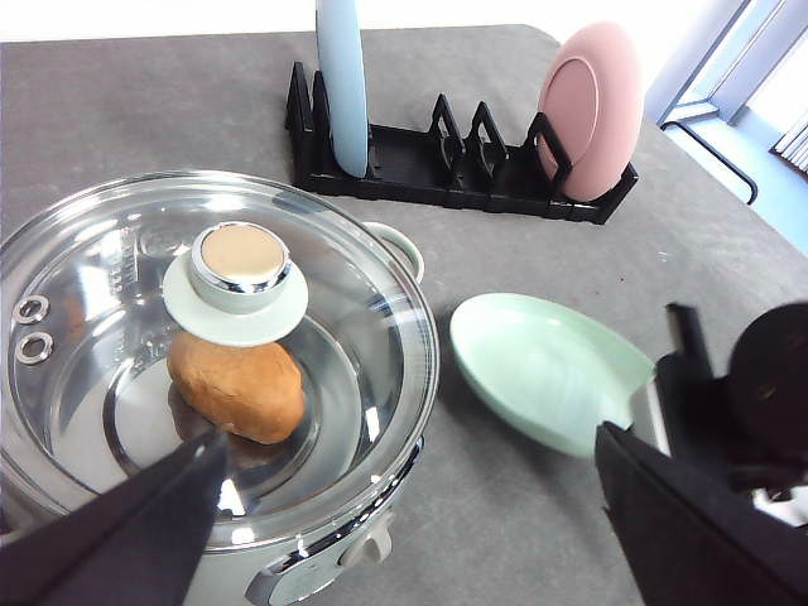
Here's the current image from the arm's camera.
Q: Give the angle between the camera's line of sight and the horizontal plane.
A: 47°
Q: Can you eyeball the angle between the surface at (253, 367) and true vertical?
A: 72°
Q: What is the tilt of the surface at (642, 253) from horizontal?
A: 0°
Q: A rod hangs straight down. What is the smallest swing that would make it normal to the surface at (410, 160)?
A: 0°
